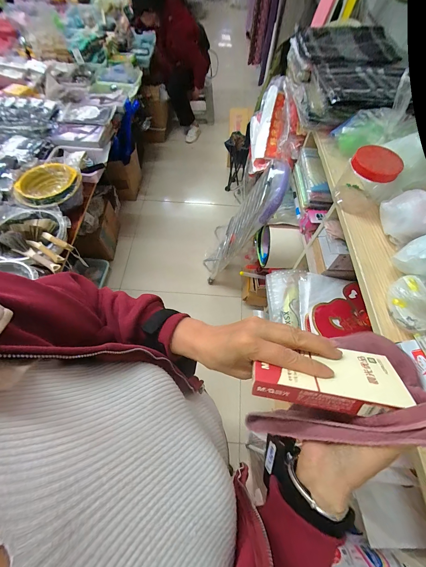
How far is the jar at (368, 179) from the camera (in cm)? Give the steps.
Opposite edges: (388, 148), (341, 209)
True span ≈ 18.7 cm
Span in the image = √((388 − 341)² + (209 − 148)²) = 77 px
Focal length ≈ 240 px
Depth = focal length × true span ÷ span in the image = 240 × 18.7 ÷ 77 = 58.3 cm
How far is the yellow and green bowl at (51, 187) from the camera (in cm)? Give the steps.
Opposite edges: (13, 188), (81, 180)
True span ≈ 34.2 cm
Span in the image = √((81 − 13)² + (188 − 180)²) = 68 px
Depth = focal length × true span ÷ span in the image = 240 × 34.2 ÷ 68 = 120.7 cm
